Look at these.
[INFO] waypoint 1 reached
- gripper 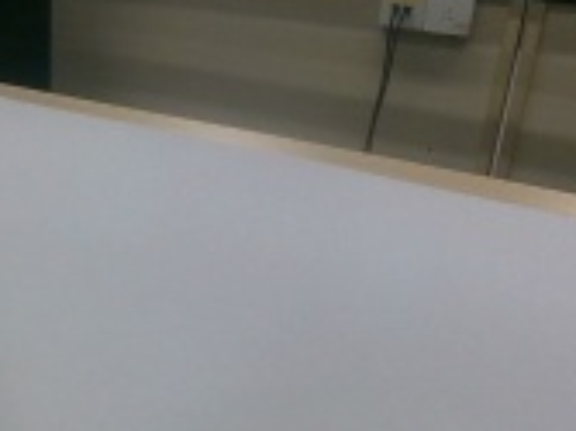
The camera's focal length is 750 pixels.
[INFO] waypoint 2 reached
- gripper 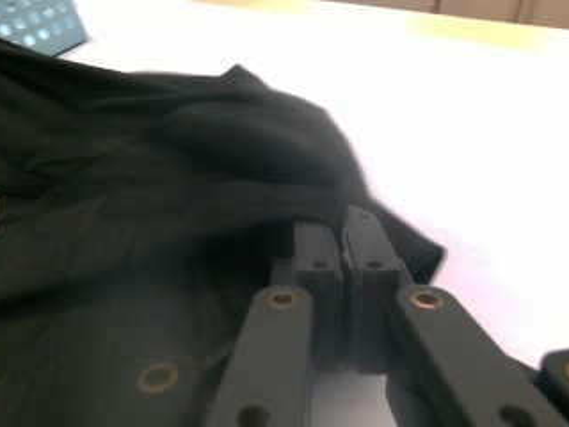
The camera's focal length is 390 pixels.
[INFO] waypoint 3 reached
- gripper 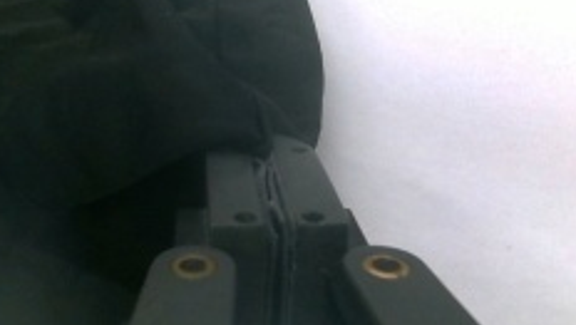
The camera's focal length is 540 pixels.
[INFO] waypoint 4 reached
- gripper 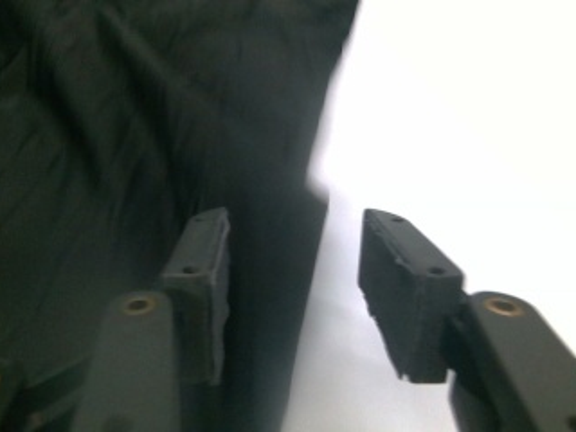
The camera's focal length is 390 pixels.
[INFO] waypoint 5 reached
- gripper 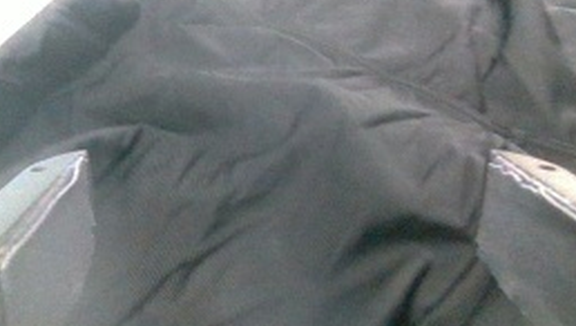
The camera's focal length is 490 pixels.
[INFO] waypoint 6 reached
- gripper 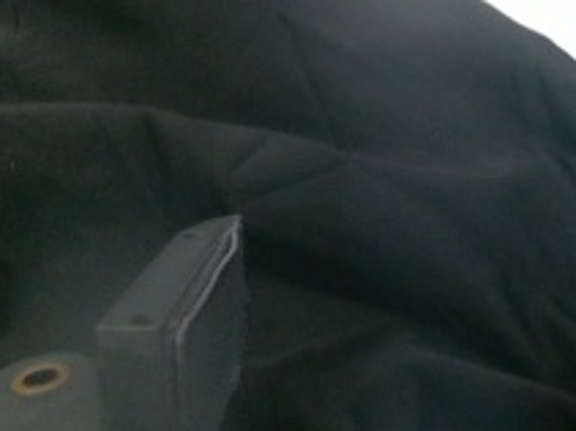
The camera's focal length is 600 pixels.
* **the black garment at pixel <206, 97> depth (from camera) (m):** 0.18
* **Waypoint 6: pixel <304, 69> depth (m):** 0.18
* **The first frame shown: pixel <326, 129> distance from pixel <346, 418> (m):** 1.42
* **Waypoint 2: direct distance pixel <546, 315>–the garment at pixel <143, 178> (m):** 0.19
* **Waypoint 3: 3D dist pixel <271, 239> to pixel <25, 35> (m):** 0.11
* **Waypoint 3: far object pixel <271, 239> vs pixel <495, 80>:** pixel <495, 80>
